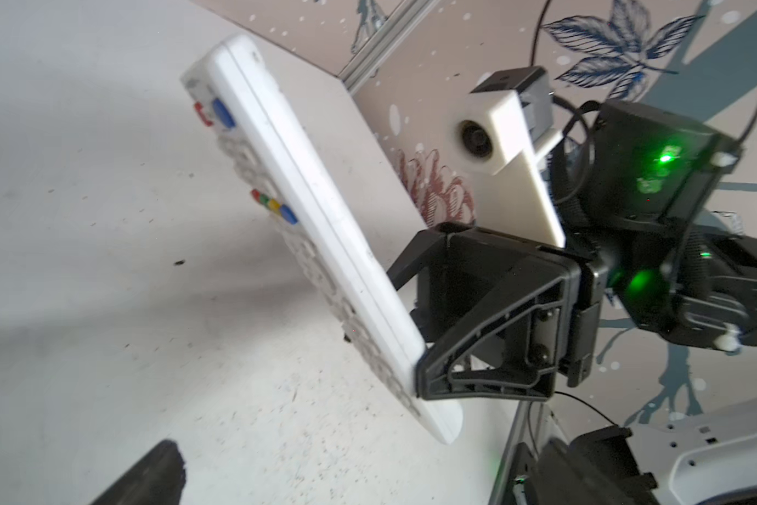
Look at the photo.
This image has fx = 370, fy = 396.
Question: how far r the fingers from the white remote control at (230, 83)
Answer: 9.2 cm

